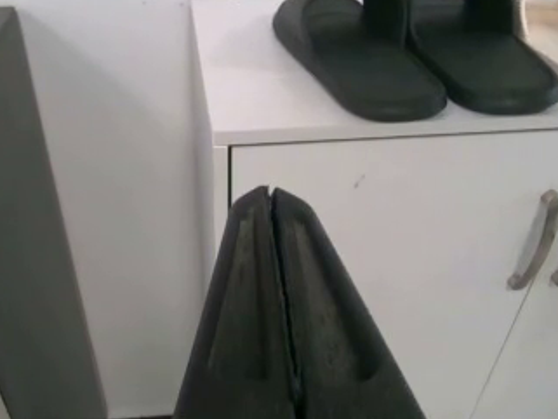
the surface at (391, 80) depth (from camera) = 0.35m
the surface at (428, 247) depth value = 0.39m
the surface at (174, 68) depth estimate = 0.55m
estimated depth of the surface at (285, 39) = 0.41m
depth reading for the surface at (534, 25) = 0.42m
the surface at (386, 186) or the surface at (485, 0) farther away = the surface at (485, 0)
true distance the surface at (386, 186) to the surface at (285, 39) = 0.13m
